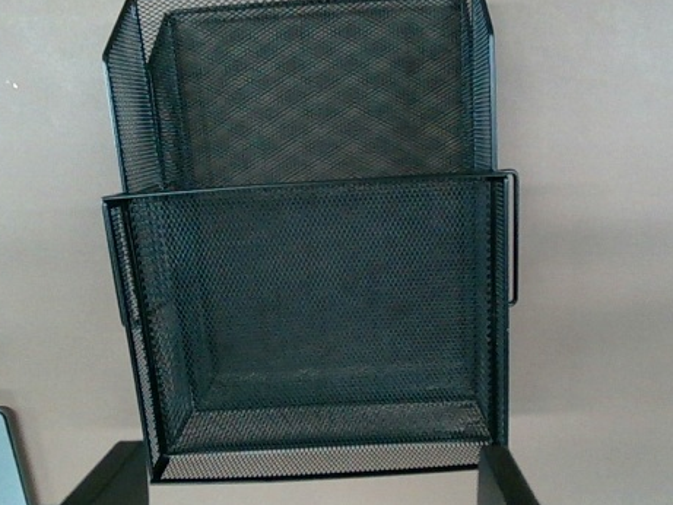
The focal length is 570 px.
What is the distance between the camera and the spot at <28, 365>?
roughly 544 millimetres

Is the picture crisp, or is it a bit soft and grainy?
A bit soft and grainy

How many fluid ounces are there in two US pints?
Two US pints equal 32 US fluid ounces.

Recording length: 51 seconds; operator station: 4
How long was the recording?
51 seconds

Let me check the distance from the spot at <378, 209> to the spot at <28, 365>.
roughly 364 millimetres

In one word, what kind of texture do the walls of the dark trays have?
Mesh

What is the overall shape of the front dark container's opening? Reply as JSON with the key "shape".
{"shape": "rectangular"}

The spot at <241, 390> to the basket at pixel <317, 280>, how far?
roughly 124 millimetres

